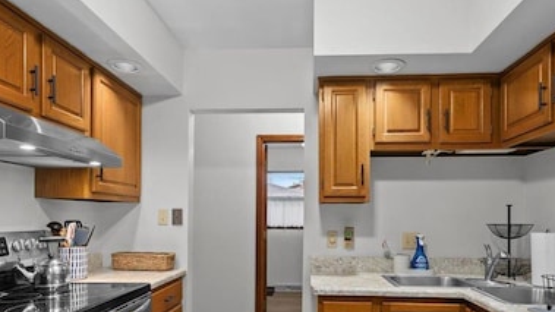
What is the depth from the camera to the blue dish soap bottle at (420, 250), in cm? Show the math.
Edges: (419, 234), (419, 270)
Real size parallel to the image plane ≈ 23.5 cm
Size in pixels = 270 - 234 = 36 px
Focal length ≈ 450 px
Depth = focal length × real size / size in pixels = 450 × 23.5 / 36 = 293.8 cm
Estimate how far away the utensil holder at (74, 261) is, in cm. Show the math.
Edges: (74, 246), (74, 280)
Real size parallel to the image plane ≈ 19.4 cm
Size in pixels = 280 - 246 = 34 px
Depth = focal length × real size / size in pixels = 450 × 19.4 / 34 = 256.8 cm
